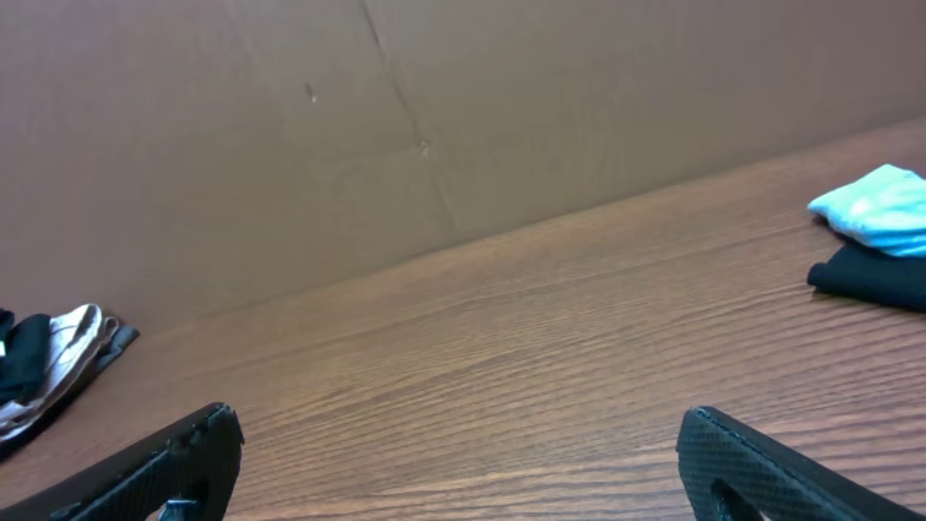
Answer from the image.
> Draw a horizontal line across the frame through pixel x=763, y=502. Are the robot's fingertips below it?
Nope
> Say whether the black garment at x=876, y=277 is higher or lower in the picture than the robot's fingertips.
Higher
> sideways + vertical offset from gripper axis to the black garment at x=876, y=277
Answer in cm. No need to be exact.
right 29, then down 7
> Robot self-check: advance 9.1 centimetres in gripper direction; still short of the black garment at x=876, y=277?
Yep
